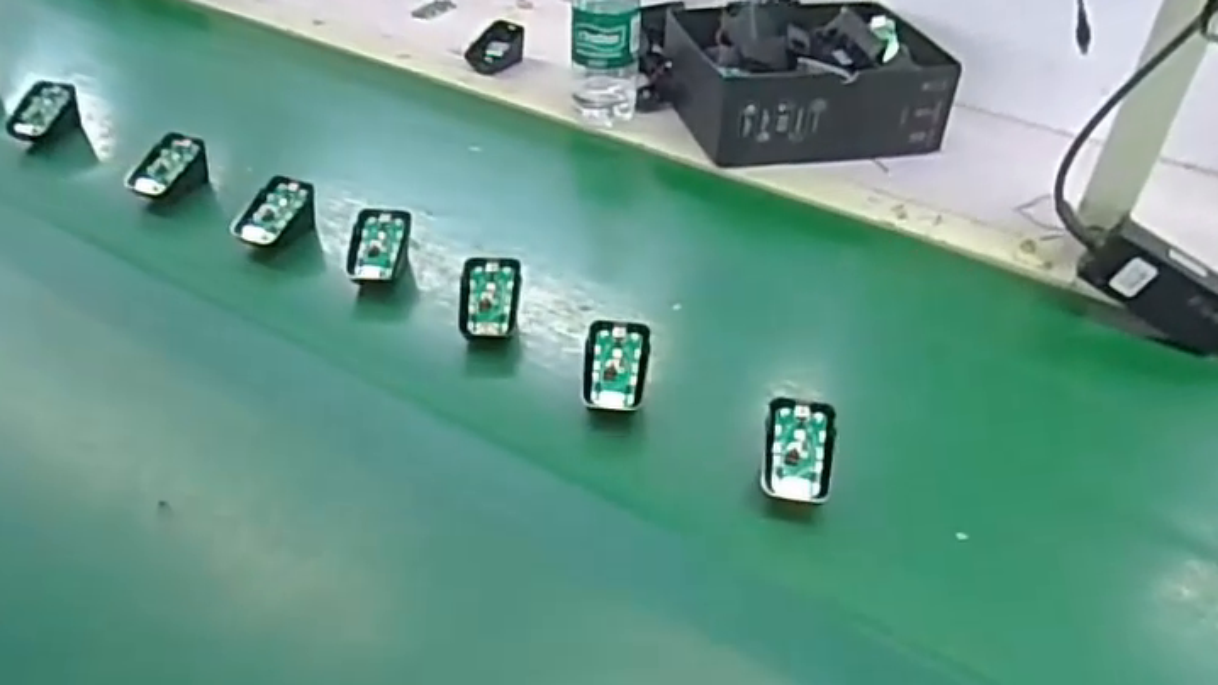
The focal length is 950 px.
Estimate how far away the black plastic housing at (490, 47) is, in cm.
104.8
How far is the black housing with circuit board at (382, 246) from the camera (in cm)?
75.3
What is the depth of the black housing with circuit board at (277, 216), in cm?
78.9
